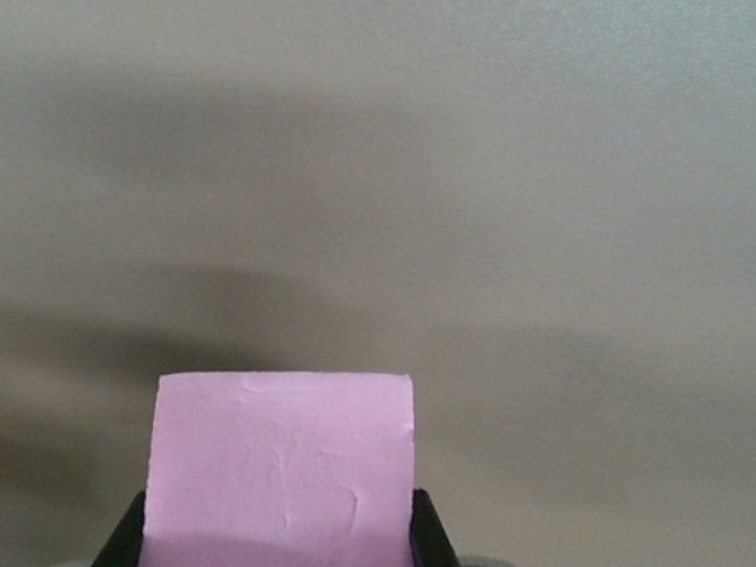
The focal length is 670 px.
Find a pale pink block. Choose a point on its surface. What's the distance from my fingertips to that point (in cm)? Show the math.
Where the fingertips would meet: at (285, 516), depth: about 16.4 cm
Pale pink block: at (280, 499), depth: about 13.5 cm
Ahead = object depth - fingertip depth = 13.5 - 16.4 = -2.9 cm
Right of the fingertips: about 0.1 cm
Down from the fingertips: about -1.4 cm
Straight-line distance = sqrt(ahead^2 + right^2 + down^2) = sqrt((-2.9)^2 + 0.1^2 + (-1.4)^2) = 3.2 cm
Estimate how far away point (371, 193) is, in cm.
27.0
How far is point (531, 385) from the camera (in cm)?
28.9
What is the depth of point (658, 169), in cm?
25.2
